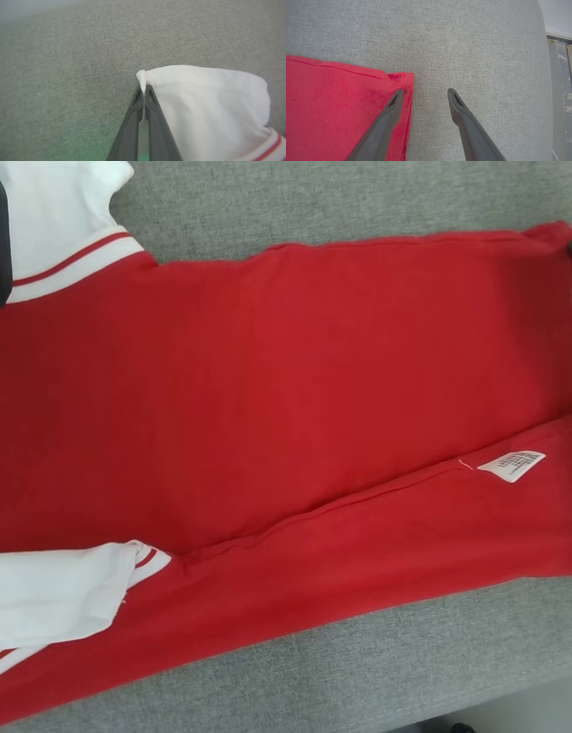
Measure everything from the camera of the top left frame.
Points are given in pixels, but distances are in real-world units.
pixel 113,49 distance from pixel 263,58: 15.4 cm
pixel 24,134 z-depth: 7.5 cm
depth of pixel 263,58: 10.6 cm
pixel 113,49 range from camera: 10.2 cm
